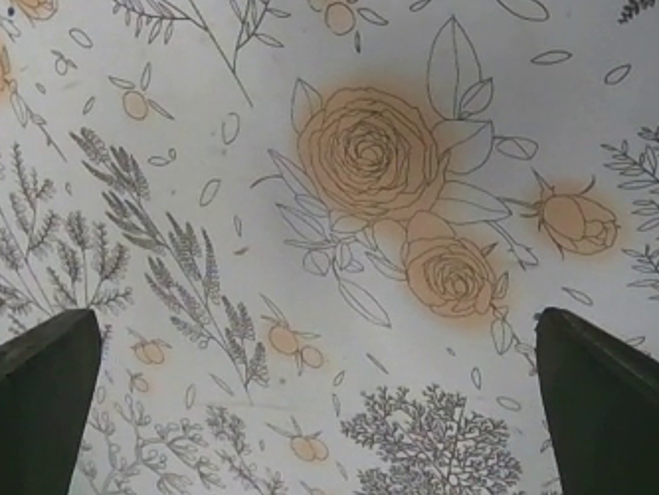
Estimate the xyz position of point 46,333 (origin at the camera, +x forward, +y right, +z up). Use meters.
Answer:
(0.126, -0.046, -0.014)

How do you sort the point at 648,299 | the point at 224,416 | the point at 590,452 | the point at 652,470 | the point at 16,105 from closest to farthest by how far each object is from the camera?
the point at 652,470, the point at 590,452, the point at 648,299, the point at 16,105, the point at 224,416

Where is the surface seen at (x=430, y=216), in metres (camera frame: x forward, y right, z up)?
(0.214, 0.028, 0.008)

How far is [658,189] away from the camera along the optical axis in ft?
0.60

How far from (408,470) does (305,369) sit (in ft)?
0.16

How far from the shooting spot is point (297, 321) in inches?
10.00

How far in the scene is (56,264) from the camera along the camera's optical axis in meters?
0.29

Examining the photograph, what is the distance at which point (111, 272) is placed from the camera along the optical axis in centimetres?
28.0

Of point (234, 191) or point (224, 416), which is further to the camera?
point (224, 416)

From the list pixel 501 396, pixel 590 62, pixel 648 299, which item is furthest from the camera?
pixel 501 396

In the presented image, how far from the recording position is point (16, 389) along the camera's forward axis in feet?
0.36

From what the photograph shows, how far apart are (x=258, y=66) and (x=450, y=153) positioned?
58 mm

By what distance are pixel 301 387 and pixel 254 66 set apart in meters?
0.11

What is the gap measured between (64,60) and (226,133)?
5.9 centimetres

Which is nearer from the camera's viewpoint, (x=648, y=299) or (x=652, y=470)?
(x=652, y=470)

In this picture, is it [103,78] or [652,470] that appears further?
[103,78]

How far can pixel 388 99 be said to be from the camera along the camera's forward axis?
0.20 m

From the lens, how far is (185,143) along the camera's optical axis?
0.24 meters

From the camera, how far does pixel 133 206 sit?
0.850 ft

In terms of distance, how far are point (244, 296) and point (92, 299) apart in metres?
0.07

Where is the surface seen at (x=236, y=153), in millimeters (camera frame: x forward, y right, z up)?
(231, -28, 28)

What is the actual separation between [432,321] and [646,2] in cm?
10.6

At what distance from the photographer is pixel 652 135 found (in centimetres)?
17.9
